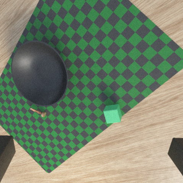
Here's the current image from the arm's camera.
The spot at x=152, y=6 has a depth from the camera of 27 cm.
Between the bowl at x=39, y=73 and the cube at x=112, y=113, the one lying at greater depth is the bowl.
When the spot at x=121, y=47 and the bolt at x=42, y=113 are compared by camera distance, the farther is the bolt at x=42, y=113.
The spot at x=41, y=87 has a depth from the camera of 38 cm.
